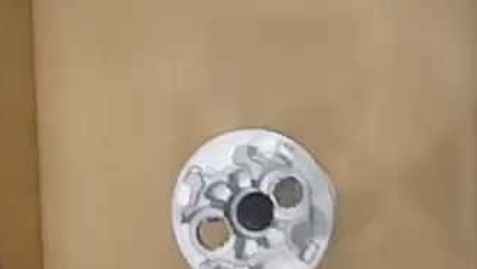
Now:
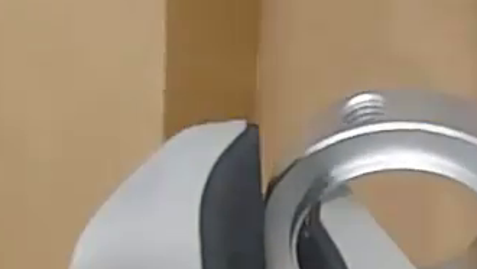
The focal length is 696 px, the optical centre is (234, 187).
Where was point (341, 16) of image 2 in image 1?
out of view
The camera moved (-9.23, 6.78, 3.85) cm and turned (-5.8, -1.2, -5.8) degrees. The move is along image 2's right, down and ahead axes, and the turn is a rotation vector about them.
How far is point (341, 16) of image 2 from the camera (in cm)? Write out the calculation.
In image 1: out of view, so can't triangulate
Estimated depth ≈ 27.6 cm
